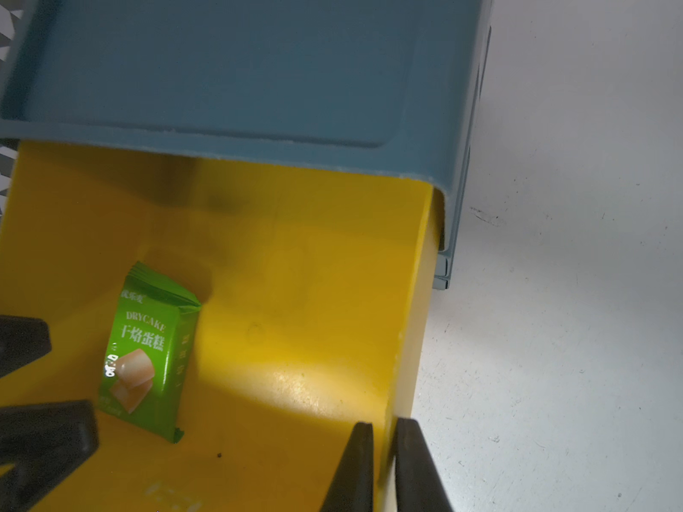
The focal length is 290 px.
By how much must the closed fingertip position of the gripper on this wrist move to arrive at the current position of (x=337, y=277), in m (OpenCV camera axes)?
(-0.010, -0.042, 0.054)

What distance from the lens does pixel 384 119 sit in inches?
2.94

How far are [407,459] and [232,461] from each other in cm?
12.0

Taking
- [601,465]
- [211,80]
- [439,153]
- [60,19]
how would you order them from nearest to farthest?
[439,153] < [211,80] < [60,19] < [601,465]

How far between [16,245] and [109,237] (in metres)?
0.038

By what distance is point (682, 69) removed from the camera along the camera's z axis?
25.7 centimetres

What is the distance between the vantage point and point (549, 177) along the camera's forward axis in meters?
0.271

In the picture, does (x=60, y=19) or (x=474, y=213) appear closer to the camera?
(x=60, y=19)

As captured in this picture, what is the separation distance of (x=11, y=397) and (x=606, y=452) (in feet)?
1.300

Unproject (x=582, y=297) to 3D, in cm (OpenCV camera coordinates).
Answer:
(21.3, 3.4, 24.6)

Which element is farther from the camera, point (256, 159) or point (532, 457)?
point (532, 457)

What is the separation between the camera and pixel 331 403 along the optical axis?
0.460 feet

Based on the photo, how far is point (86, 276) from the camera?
0.546 feet

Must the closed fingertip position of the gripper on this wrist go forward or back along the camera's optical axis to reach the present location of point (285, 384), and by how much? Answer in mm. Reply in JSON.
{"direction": "forward", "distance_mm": 55}

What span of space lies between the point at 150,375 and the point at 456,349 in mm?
238

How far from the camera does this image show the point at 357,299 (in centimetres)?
14.3

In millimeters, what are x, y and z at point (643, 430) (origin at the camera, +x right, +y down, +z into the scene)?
(243, 131, 219)

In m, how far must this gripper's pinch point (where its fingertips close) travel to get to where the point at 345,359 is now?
0.048

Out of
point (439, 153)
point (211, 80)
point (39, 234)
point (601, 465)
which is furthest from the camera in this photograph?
point (601, 465)

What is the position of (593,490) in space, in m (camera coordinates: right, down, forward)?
(0.203, 0.176, 0.221)

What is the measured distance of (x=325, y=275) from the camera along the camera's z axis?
149 mm

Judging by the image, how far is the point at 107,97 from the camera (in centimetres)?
10.8

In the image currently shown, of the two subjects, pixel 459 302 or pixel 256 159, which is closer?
pixel 256 159

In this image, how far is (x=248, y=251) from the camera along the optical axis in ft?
0.539

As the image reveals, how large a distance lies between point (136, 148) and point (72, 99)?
1.75 inches

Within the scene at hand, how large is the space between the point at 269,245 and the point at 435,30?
11.8cm

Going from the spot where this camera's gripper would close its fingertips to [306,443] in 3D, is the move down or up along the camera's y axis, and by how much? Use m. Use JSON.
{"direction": "down", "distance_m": 0.035}
